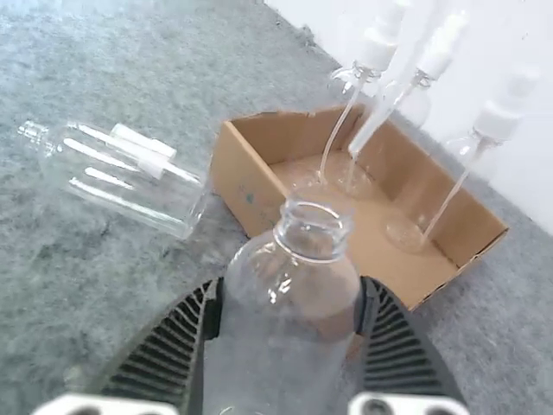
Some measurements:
[request] What's the z-distance of point column 216, row 195 from the camera (centimetres)? Round it. Write numbers in words.
[reply] Twenty-eight centimetres.
[request] For my depth test, please say which of point column 457, row 15 and point column 308, row 135 is the farther object.
[reply] Point column 308, row 135.
[request] In the actual world, point column 98, row 243 is how far from point column 216, row 195 (centimetres)? Round it. Write numbers in words.
[reply] Eight centimetres.
[request] Depth of point column 529, row 210 minus depth of point column 139, row 98 (centimetres)? Round it. Write numbers in words.
[reply] Ten centimetres.
[request] For this image, determine the depth of point column 98, row 243. Give it in centimetres. Round it. Write numbers in words.
[reply] Twenty-two centimetres.
